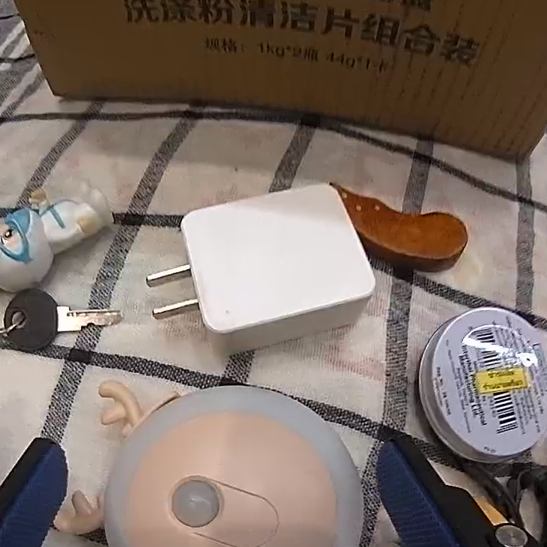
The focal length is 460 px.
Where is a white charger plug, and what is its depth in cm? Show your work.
Pixel: (277, 267)
Edge pixels: (242, 199), (274, 343)
Size in pixels = √((274 − 242)² + (343 − 199)²) = 148 px
True size ≈ 4.7 cm
Distance from the camera = focal length × true size / size in pixels = 460 × 4.7 / 148 = 14.6 cm
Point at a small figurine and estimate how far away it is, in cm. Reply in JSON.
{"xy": [15, 257], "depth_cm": 14.5}
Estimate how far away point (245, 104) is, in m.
0.18
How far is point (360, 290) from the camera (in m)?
0.13
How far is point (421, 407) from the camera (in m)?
0.14
